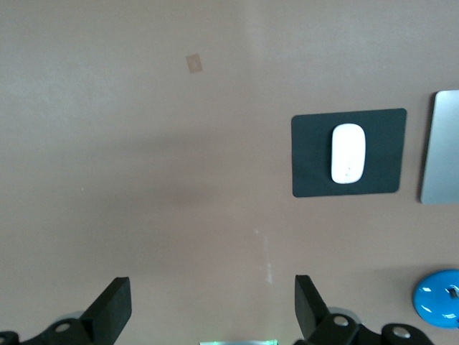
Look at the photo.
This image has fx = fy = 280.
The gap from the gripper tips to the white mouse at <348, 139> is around 17.1 inches.
